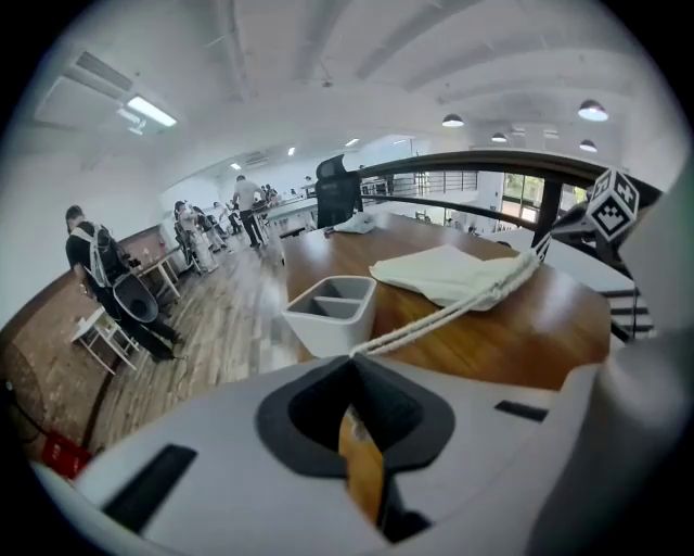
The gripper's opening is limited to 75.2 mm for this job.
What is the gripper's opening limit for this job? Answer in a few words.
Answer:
75.2 mm
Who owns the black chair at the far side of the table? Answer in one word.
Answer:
Unknown
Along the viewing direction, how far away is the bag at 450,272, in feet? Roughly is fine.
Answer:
~1 ft
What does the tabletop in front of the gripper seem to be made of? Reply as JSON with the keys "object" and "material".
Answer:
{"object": "tabletop", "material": "wood"}
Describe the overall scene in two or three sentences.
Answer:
A gripper is held over a wooden table with a grey divided container, a pale cloth-like item and a rope on it. Behind it is a large bright room with a wood-look floor, where several people are standing near tables. A black chair and a dark railing are on the far side of the table.
